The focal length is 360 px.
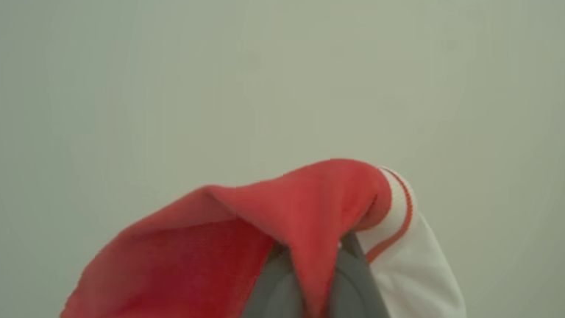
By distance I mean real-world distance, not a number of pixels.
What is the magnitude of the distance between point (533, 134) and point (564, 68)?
0.088 metres

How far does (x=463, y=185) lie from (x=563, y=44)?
0.211 metres

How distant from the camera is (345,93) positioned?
0.403 meters

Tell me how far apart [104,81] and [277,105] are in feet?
0.582

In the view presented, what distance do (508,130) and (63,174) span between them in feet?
1.725

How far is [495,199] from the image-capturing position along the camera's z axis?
0.436 m

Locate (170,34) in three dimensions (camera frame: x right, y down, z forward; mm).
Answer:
(-112, -125, 389)

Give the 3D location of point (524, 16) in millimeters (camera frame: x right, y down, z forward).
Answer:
(286, -171, 398)

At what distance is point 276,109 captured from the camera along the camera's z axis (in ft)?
1.314

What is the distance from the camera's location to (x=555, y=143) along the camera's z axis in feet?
1.394

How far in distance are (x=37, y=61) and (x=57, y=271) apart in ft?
0.761

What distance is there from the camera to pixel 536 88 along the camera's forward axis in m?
0.412

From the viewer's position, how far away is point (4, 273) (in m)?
0.426

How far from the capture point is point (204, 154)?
0.406 m

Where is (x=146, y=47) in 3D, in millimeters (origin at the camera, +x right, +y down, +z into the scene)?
(-136, -112, 390)

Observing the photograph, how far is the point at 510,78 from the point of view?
0.410 meters

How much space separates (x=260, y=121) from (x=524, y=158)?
0.344 m

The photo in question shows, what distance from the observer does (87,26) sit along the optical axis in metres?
0.387
